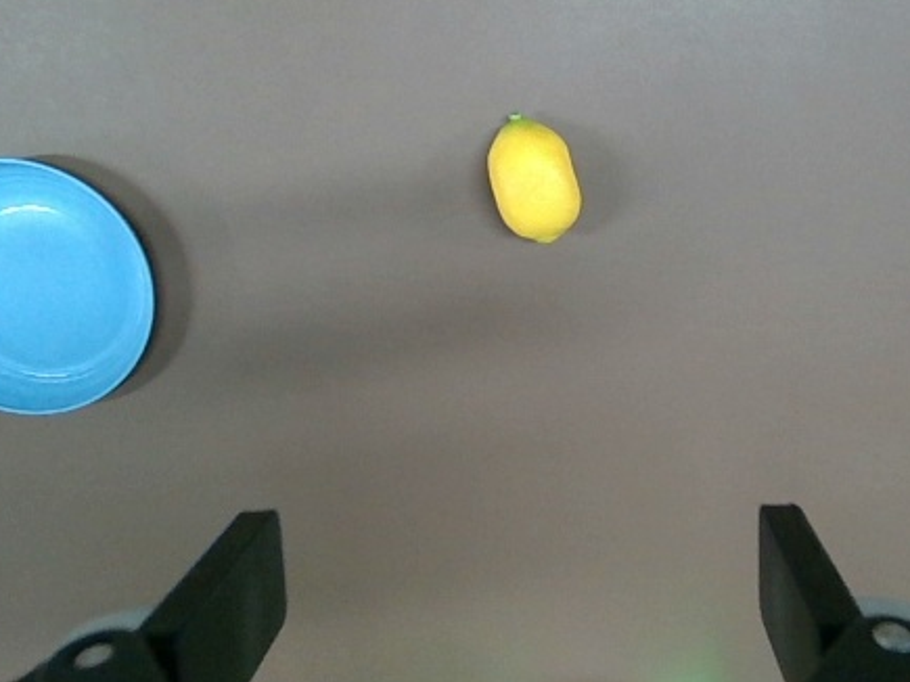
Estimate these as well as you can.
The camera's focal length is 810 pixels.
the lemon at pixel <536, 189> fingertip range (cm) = 39.6
